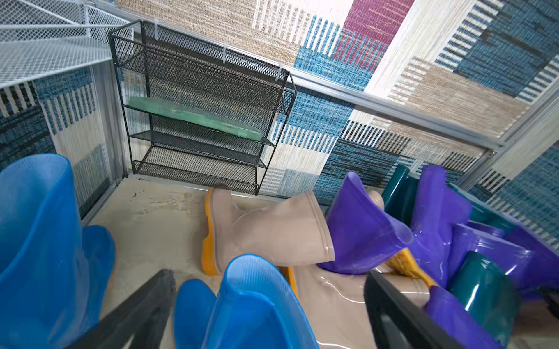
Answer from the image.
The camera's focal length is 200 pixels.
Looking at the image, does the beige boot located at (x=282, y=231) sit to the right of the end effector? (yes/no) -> yes
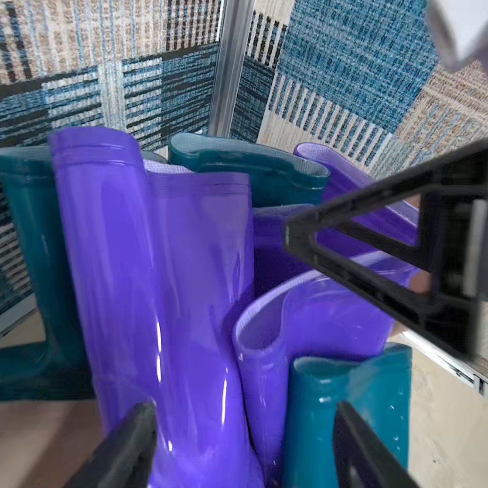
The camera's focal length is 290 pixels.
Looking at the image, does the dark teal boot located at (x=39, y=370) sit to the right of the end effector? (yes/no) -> no
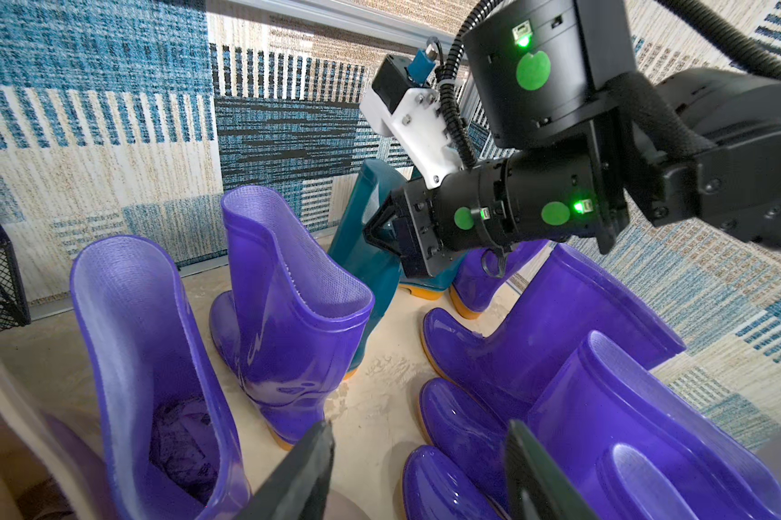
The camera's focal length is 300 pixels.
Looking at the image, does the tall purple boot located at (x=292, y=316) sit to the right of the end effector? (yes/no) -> no
